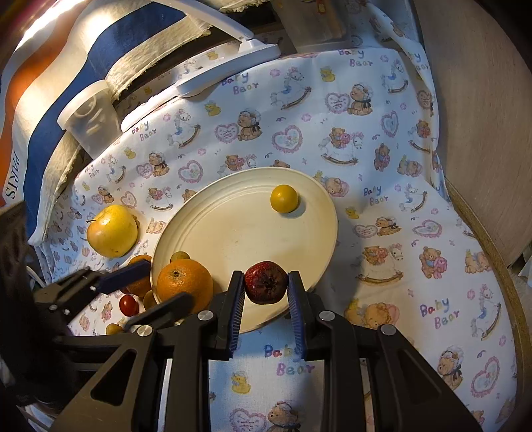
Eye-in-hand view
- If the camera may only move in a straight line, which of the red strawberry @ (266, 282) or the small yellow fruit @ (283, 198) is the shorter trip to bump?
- The red strawberry.
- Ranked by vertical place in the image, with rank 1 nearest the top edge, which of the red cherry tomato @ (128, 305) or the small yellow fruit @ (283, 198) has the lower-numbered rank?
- The small yellow fruit.
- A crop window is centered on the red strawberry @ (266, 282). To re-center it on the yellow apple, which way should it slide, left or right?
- Left.
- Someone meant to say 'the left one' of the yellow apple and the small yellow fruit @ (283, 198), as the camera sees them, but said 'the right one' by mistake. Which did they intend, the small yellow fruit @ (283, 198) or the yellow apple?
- The yellow apple.
